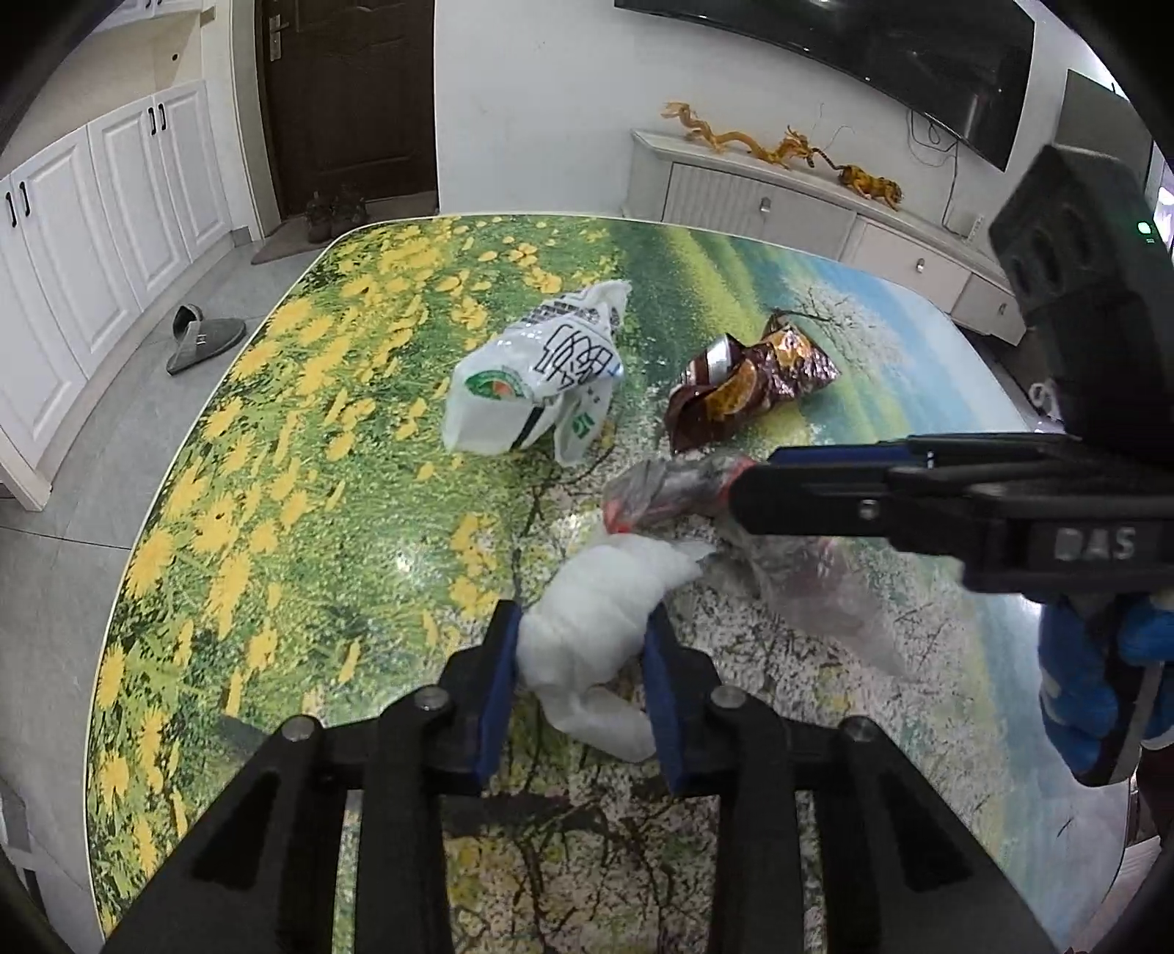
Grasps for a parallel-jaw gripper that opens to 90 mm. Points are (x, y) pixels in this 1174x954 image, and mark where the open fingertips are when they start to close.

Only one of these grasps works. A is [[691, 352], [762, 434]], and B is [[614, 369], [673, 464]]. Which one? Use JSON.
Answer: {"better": "A", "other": "slips"}

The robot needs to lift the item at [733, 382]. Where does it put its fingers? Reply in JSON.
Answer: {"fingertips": [[684, 332], [819, 445]]}

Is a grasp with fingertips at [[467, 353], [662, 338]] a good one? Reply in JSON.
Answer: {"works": true}

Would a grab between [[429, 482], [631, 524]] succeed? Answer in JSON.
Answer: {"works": false, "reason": "slips"}

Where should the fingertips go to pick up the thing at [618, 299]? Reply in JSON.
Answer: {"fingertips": [[446, 373], [674, 404]]}

